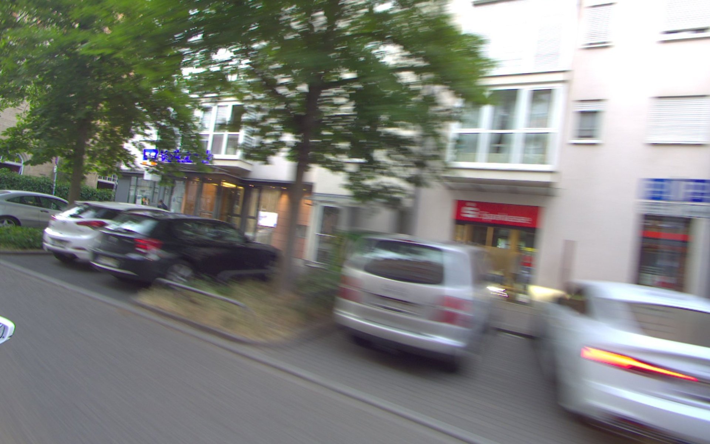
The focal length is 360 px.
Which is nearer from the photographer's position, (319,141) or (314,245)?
(319,141)

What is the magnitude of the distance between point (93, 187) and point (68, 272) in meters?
23.0

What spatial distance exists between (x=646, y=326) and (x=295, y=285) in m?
5.31

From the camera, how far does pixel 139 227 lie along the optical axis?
23.2 ft

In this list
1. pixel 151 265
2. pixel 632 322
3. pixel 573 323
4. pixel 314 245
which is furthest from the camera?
pixel 314 245

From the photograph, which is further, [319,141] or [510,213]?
[510,213]

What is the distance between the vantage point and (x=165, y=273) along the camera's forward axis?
6.48 m

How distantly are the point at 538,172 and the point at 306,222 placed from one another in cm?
843

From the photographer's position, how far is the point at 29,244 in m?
9.03

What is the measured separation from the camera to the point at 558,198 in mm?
10823

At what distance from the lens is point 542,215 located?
432 inches

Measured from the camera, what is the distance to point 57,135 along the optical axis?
27.7 ft

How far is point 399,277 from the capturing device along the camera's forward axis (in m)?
4.41

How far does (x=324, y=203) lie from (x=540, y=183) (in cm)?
722

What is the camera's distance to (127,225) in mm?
6564

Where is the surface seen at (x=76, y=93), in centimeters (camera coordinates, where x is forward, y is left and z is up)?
(819, 628, 299)

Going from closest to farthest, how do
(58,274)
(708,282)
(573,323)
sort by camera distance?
1. (573,323)
2. (58,274)
3. (708,282)

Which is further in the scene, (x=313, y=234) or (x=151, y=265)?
(x=313, y=234)

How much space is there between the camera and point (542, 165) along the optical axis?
10387mm

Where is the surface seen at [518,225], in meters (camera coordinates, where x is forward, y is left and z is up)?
(11.26, -5.00, 0.18)

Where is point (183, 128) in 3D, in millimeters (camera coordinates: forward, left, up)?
(10561, 5007, 2883)

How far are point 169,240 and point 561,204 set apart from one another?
33.9ft

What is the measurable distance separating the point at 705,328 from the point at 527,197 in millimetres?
8460
